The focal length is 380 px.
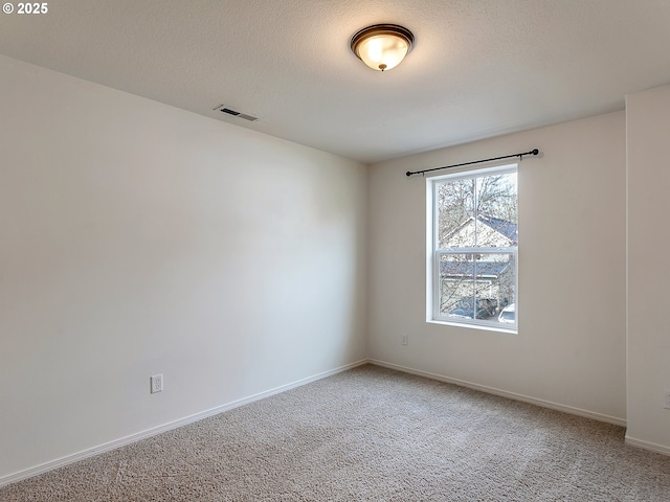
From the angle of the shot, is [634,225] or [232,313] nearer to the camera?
[634,225]

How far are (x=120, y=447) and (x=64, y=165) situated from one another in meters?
1.88

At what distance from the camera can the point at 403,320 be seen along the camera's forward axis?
169 inches

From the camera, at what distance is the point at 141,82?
2506 mm

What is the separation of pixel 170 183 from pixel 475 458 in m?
2.87

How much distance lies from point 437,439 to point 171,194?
266cm

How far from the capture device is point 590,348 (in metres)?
3.06

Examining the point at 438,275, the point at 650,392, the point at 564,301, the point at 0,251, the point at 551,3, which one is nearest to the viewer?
the point at 551,3

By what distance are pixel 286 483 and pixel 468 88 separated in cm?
274

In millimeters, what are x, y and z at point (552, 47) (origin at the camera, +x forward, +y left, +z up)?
(2076, -1193, 1118)

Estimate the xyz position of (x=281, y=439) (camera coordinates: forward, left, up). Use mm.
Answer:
(2652, 378, -1326)

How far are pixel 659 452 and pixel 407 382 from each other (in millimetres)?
1977

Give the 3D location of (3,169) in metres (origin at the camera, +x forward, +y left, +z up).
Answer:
(2.16, 1.89, 0.46)

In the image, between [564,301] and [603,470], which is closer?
[603,470]

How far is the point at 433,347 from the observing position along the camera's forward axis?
4.03 metres

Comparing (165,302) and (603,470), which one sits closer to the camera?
(603,470)

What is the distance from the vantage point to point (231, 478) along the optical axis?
2182 millimetres

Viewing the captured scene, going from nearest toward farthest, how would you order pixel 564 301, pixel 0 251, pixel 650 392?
pixel 0 251, pixel 650 392, pixel 564 301

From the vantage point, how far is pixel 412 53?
7.01ft

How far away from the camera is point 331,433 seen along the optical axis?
2.75m

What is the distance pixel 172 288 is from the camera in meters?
2.87

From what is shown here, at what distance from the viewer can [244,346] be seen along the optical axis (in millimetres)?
3350

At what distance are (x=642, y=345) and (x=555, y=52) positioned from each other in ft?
6.61
